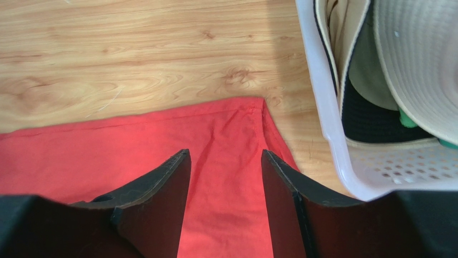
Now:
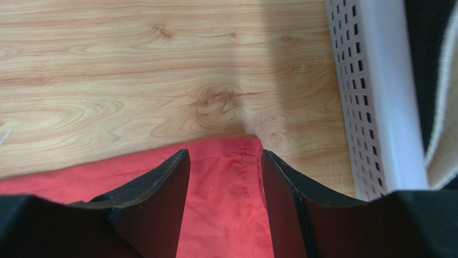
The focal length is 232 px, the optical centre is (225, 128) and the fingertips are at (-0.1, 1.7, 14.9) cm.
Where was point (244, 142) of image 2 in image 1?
[254, 100]
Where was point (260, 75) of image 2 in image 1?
[266, 60]
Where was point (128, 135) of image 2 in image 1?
[183, 95]
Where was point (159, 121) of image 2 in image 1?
[202, 87]
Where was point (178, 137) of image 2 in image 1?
[213, 97]
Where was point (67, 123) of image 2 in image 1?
[150, 87]
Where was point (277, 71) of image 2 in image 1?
[278, 58]
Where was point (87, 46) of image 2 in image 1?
[165, 43]
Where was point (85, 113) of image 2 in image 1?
[160, 81]
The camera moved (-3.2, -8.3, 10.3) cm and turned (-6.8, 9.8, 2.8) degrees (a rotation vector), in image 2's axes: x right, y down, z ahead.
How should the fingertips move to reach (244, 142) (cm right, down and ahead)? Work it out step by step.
Same point in image 1: (254, 100)
Lens distortion: small
Without the rotation = (254, 100) rotated by (6.8, -9.8, -2.8) degrees = (212, 71)
Parallax in y = 71 - 142 = -71 px
Pixels from centre = 71 - 128 = -57 px
Depth = (focal length × move down - pixels from centre × move ahead) / parallax = (232 × (-8.3) - (-57) × 10.3) / (-71) = (-1925.6 - (-587.1)) / (-71) = -1338.5 / (-71) = 18.9 cm
Right of the camera = (x - centre x) × depth / focal length = (244 - 225) × 18.9 / 232 = 1.5 cm
Down from the camera = (y - centre y) × depth / focal length = (142 - 128) × 18.9 / 232 = 1.1 cm
From the fingertips = (right, down, depth) - fingertips = (1.5, 1.1, 18.9) - (-0.1, 1.7, 14.9) = (1.6, -0.6, 4.0) cm
Between the fingers? no
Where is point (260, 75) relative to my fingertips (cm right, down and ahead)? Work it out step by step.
Same point in image 1: (266, 60)
Lens distortion: small
Without the rotation = (266, 60) rotated by (6.8, -9.8, -2.8) degrees = (223, 29)
Parallax in y = 29 - 75 = -46 px
Pixels from centre = 29 - 128 = -99 px
Depth = (focal length × move down - pixels from centre × move ahead) / parallax = (232 × (-8.3) - (-99) × 10.3) / (-46) = (-1925.6 - (-1019.7)) / (-46) = -905.9 / (-46) = 19.7 cm
Right of the camera = (x - centre x) × depth / focal length = (260 - 225) × 19.7 / 232 = 3.0 cm
Down from the camera = (y - centre y) × depth / focal length = (75 - 128) × 19.7 / 232 = -4.5 cm
From the fingertips = (right, down, depth) - fingertips = (3.0, -4.5, 19.7) - (-0.1, 1.7, 14.9) = (3.1, -6.2, 4.8) cm
Between the fingers? no
